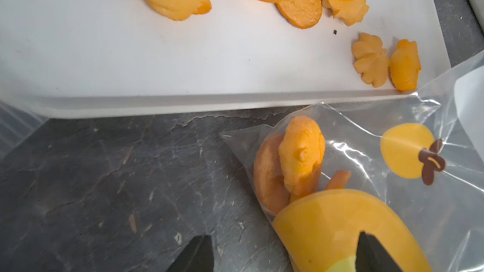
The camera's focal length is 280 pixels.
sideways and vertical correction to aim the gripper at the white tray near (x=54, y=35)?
left by 9.3 centimetres, then up by 5.8 centimetres
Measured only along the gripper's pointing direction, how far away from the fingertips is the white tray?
4.9 centimetres
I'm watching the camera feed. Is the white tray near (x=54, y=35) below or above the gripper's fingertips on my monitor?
above
